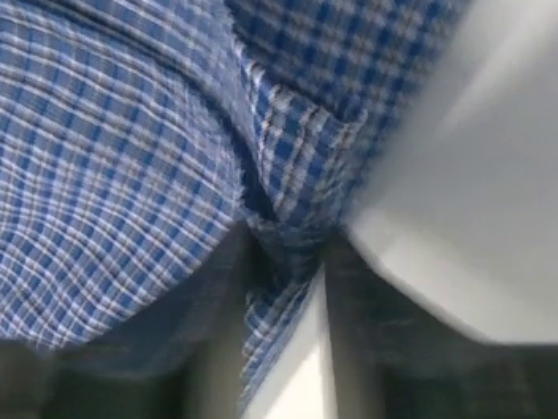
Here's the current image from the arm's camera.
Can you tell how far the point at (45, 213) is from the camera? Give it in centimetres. Its depth is about 21.4 cm.
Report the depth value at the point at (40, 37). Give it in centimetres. Roughly 18.3 cm.
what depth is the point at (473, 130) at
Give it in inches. About 5.4 in from the camera.
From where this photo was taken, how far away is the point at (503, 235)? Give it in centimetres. Roughly 14.2 cm.
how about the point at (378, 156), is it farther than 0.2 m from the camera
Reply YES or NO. NO
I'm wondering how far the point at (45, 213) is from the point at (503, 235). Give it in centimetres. About 15.0 cm, straight-line.
